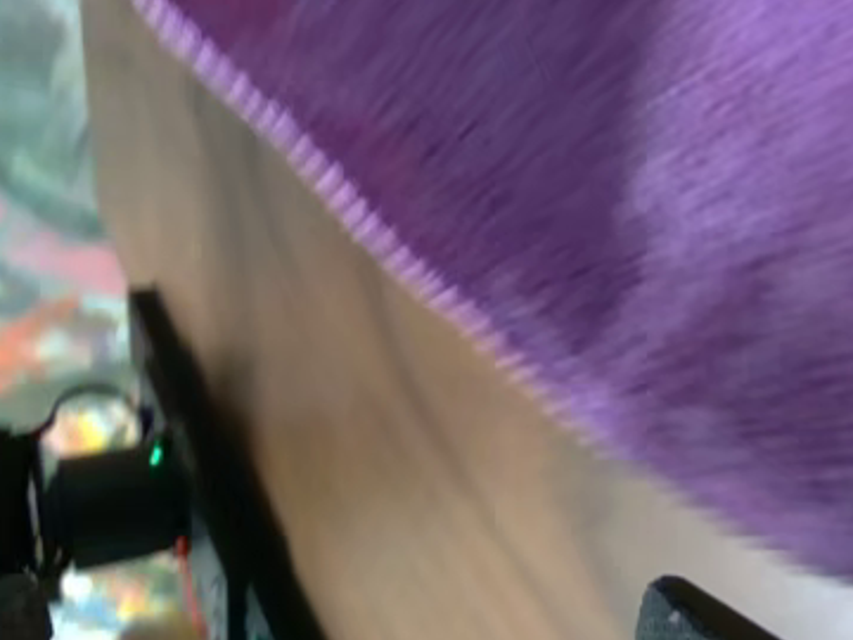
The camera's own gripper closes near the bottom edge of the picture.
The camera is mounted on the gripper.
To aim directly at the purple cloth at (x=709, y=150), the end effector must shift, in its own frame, up.
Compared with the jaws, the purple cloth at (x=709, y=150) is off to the right.
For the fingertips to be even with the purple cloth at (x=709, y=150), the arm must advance 3.8 centimetres.
